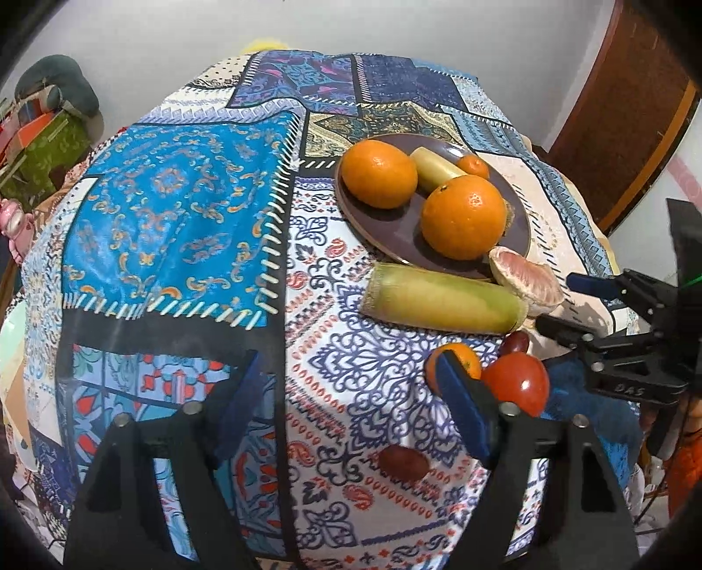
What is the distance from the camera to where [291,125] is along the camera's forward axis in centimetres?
26.2

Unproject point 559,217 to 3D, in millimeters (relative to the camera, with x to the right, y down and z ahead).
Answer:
(277, -88, 276)

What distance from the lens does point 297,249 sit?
189 mm

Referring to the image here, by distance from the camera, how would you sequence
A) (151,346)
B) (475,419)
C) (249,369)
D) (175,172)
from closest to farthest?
(475,419)
(249,369)
(151,346)
(175,172)

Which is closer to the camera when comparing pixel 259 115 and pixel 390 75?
pixel 259 115

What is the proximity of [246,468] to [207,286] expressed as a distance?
0.119m

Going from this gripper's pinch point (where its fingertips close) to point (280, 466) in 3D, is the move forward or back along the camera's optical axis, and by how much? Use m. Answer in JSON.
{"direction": "back", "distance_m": 0.018}

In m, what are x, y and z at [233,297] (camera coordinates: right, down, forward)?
(-0.079, 0.010, 0.169)

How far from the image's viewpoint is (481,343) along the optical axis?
0.565 feet

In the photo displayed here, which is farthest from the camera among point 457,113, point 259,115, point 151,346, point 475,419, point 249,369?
point 457,113

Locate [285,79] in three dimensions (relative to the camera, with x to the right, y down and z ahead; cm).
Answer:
(-10.2, -30.9, 31.7)

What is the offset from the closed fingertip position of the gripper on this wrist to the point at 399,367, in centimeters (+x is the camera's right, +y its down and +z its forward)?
(2.9, 1.7, 2.6)

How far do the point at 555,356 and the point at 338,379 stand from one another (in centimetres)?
17.7

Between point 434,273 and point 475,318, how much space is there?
0.039 meters

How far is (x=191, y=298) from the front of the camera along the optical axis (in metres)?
0.156

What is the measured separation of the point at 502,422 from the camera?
6.5 centimetres

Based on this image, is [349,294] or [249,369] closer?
[249,369]

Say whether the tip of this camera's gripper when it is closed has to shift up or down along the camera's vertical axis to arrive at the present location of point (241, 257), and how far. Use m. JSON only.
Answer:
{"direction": "up", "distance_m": 0.053}

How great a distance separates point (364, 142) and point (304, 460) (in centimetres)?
22.2

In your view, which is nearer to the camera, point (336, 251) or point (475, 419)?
point (475, 419)

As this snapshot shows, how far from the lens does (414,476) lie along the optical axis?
0.111 m

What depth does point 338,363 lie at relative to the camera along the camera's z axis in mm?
156

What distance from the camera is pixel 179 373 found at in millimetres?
123

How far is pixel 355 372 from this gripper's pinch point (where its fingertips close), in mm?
30

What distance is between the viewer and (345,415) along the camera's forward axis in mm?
139

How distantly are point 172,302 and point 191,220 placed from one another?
0.069 meters
